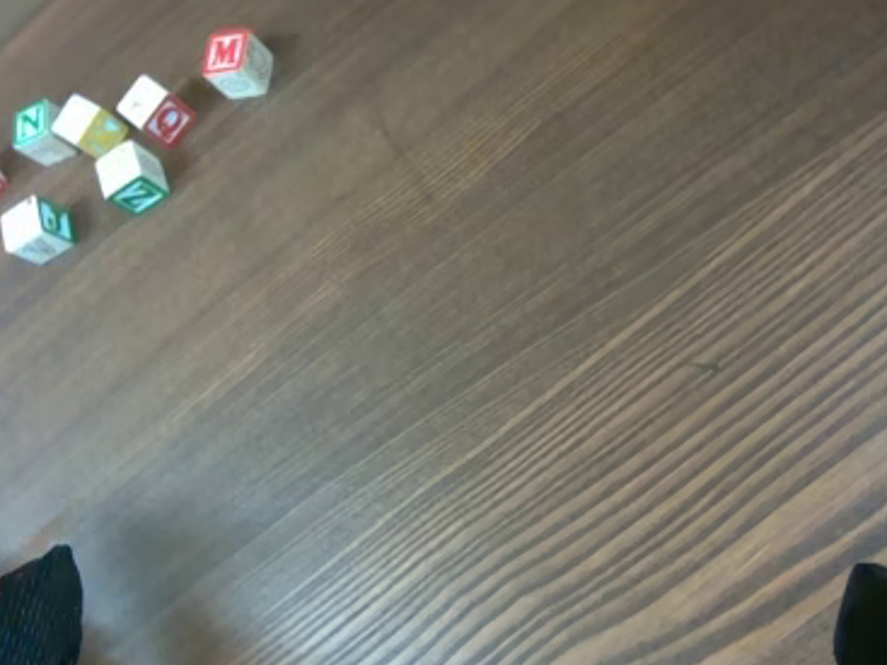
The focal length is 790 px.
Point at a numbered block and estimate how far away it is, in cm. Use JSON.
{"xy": [238, 59], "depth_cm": 48.4}
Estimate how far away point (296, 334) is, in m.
0.45
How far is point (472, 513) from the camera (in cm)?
38.6
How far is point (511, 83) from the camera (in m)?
0.45
